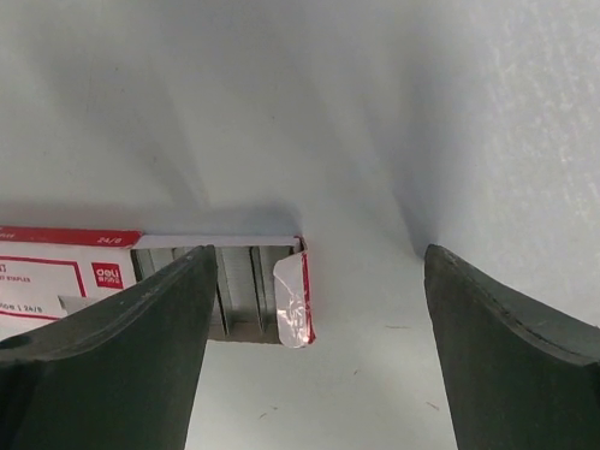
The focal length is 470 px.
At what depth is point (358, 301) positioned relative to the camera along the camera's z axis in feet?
0.533

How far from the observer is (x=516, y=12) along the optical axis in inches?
4.44

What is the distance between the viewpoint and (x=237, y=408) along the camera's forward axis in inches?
7.83

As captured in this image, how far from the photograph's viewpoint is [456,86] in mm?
124

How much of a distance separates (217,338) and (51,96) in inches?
3.89

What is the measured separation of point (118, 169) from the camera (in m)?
0.155

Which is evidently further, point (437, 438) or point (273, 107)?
point (437, 438)

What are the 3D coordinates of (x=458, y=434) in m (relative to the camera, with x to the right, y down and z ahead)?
(0.039, 0.051, 0.114)

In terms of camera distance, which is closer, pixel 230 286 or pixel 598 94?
pixel 598 94

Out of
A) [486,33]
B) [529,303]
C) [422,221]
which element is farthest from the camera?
[422,221]

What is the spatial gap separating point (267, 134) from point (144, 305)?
6.5cm

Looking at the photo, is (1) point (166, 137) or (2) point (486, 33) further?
(1) point (166, 137)

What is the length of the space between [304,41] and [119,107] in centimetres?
6.1

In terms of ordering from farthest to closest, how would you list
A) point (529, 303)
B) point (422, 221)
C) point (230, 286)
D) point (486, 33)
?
point (230, 286), point (422, 221), point (486, 33), point (529, 303)

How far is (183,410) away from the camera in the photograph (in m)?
0.120

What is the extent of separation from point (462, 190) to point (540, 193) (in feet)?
0.073

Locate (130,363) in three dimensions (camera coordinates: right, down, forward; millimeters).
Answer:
(-31, 25, 88)

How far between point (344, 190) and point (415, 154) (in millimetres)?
24

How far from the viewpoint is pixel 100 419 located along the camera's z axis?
77 mm

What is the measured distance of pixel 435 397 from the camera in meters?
0.177

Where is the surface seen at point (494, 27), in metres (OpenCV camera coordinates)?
(0.050, -0.051, 0.115)

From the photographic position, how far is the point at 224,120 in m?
0.140

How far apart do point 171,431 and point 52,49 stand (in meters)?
0.113
